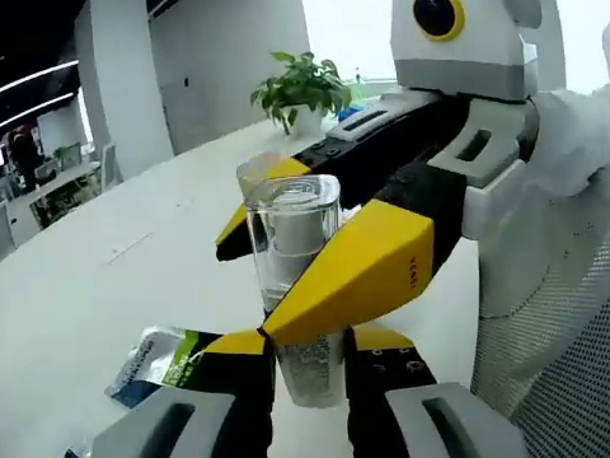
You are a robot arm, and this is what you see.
Q1. Verify: the point at x=159, y=326 has smaller depth from the camera than the white table at x=94, y=291. (yes/no)
A1. yes

Q2. Find the depth of the point at x=484, y=168.
A2. 6.8 cm

Q3. From the camera's viewpoint, is the point at x=196, y=202 closer in than the point at x=140, y=400? (yes/no)
A3. no

Q4. From where this photo was taken, how far away is the point at x=107, y=33?
A4. 161.4 cm

Q5. How far off is the point at x=392, y=316 from whoever took this picture?
A5. 26.0 cm

